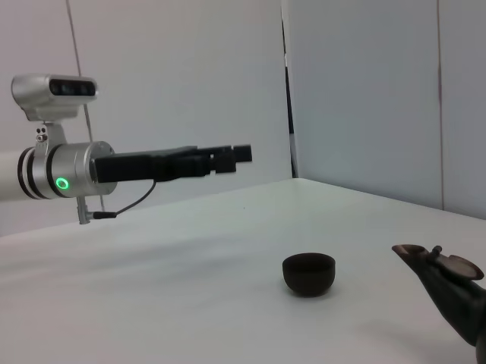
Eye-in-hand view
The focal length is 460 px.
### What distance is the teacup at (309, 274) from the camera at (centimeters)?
roughly 42.7 centimeters

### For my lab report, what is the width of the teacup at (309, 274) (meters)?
roughly 0.048 meters

